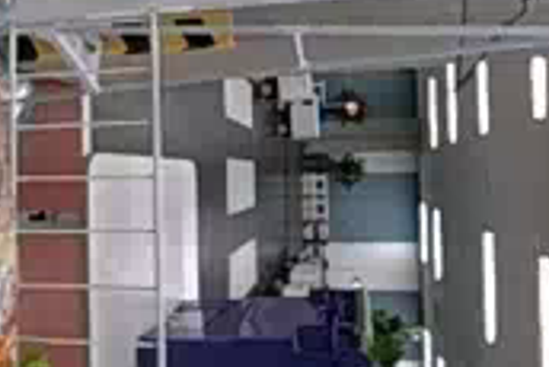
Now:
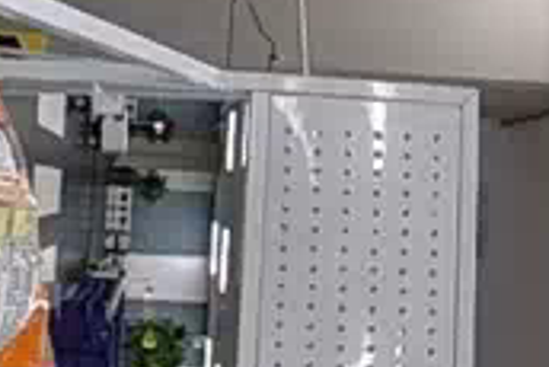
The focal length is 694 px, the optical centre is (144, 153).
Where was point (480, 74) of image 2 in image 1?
out of view
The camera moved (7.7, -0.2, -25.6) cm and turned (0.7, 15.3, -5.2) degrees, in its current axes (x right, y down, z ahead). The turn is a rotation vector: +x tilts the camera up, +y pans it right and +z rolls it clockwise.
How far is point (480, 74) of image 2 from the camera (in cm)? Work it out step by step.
Match in image 1: out of view, so can't triangulate
Estimated depth ≈ 221.1 cm
